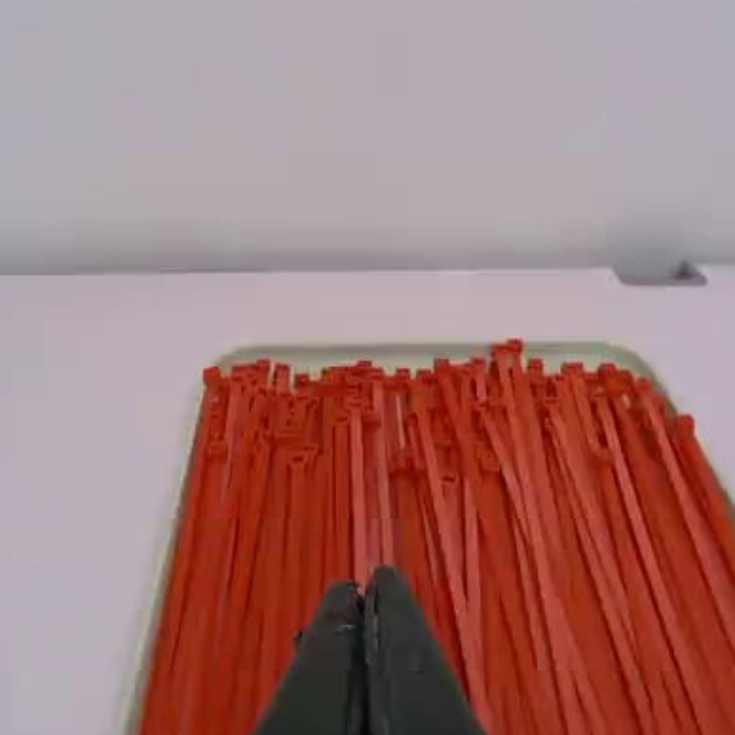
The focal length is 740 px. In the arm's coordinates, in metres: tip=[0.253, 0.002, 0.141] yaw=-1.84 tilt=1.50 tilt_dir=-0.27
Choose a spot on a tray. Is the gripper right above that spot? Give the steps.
Tray: at (407, 352)
Going straight down, the gripper lands: below the image
Offset right in the image ≈ 0.026 m
Offset up in the image ≈ 0.329 m
Image right, in the arm's axes = (cos(yaw), sin(yaw)) = (cos(-1.84), sin(-1.84)) = (-0.266, -0.964)
Image up, in the arm's axes = (-sin(yaw), cos(yaw)) = (0.964, -0.266)
Move = offset right · image right + offset up · image up = 0.026 · (-0.266, -0.964) + 0.329 · (0.964, -0.266) = (0.310, -0.113) m
Target = tip + move = (0.253, 0.002) + (0.310, -0.113) = (0.563, -0.111) m
Length of the move = √(0.310² + (-0.113)²) = 0.330 m
Lined up (within 0.02 m)? 0.330 ≥ 0.02, so no
